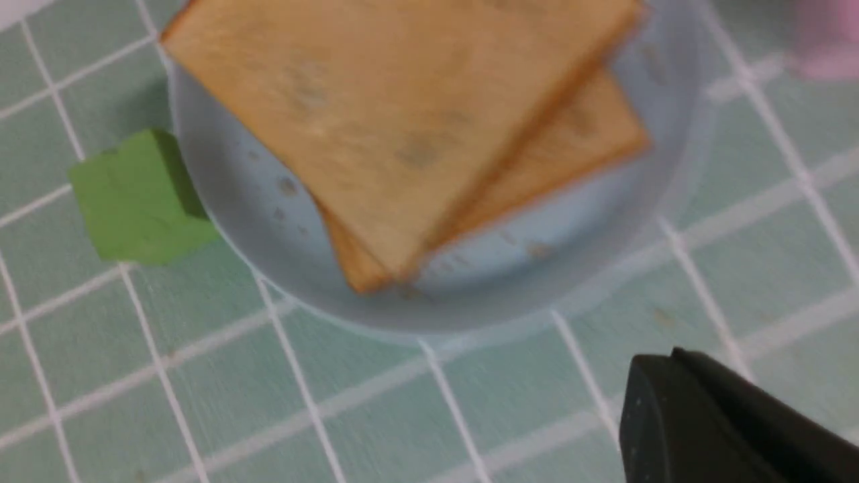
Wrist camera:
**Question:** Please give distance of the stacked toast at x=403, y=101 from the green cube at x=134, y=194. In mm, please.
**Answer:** 100 mm

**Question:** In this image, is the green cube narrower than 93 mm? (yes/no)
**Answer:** yes

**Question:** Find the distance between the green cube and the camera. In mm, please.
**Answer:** 212 mm

